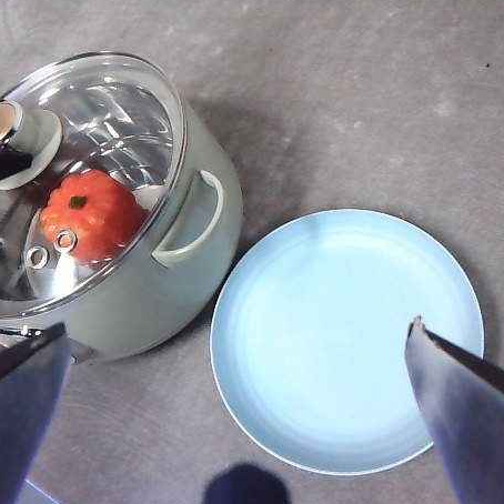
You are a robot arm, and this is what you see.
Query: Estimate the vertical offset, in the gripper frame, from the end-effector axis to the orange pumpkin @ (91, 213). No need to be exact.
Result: You'd move 5 centimeters down.
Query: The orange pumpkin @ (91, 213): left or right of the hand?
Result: From what I can see, left.
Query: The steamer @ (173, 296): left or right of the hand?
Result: From what I can see, left.
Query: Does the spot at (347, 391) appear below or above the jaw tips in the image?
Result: In the image, the spot at (347, 391) is below the jaw tips.
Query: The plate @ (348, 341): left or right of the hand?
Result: From what I can see, right.
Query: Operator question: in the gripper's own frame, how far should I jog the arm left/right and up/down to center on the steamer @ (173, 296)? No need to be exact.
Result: The gripper should go 5 centimeters left and 11 centimeters down.
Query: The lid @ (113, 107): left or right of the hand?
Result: From what I can see, left.
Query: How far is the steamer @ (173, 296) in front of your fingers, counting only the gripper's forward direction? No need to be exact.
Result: Approx. 22 centimeters.
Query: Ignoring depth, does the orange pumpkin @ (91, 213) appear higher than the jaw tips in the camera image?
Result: Yes.
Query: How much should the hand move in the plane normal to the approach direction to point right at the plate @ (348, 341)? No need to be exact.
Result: To center the plate @ (348, 341) on the tool axis, the gripper moves 8 centimeters right and 14 centimeters down.
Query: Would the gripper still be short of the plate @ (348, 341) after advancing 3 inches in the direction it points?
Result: yes
